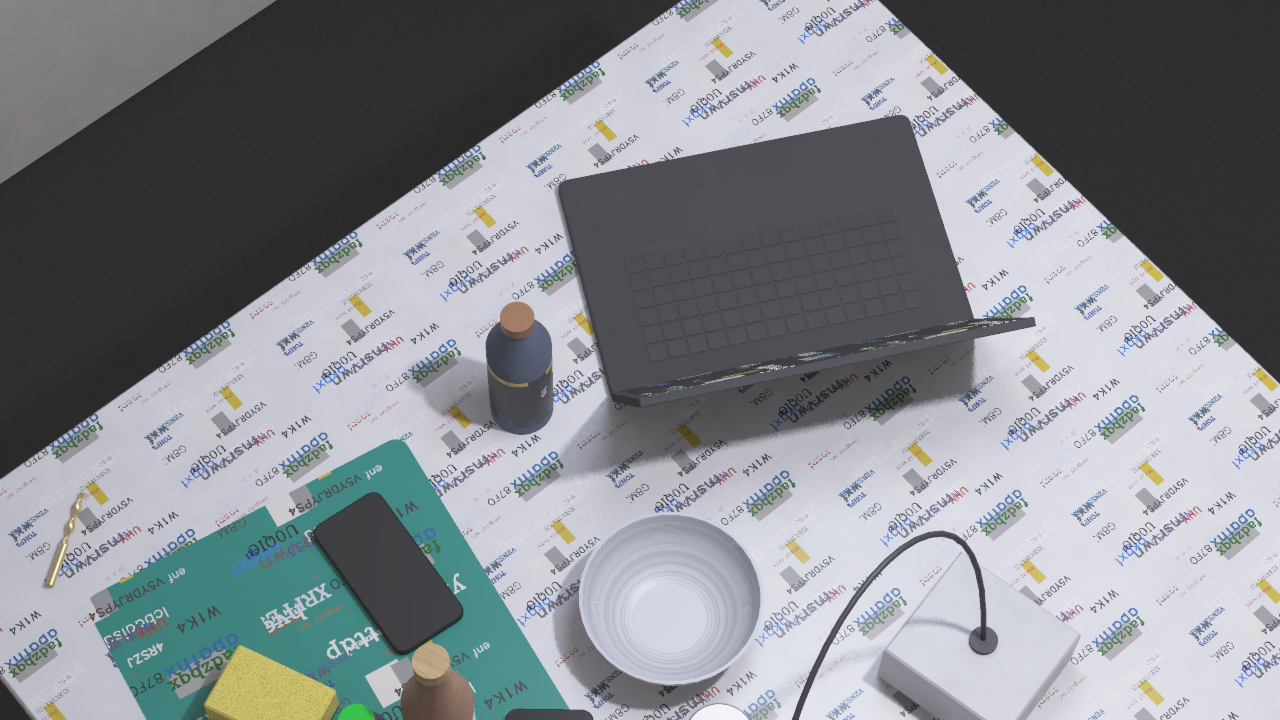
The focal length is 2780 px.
The estimated distance from the sponge seen at (x=267, y=692) to the laptop seen at (x=767, y=262) is 63 cm.
The bottle seen at (x=520, y=371) and the point at (x=769, y=301) are 29 cm apart.
The bottle seen at (x=520, y=371) lies at roughly 245 cm from the camera.
By my estimate, the point at (x=414, y=629) is 247 cm from the camera.
The laptop seen at (x=767, y=262) lies at roughly 263 cm from the camera.
As the crow flies, the point at (x=414, y=629) to the point at (x=663, y=58) is 65 cm.
The depth of the sponge seen at (x=267, y=692) is 240 cm.
Measured from the camera, the point at (x=769, y=301) is 262 cm away.
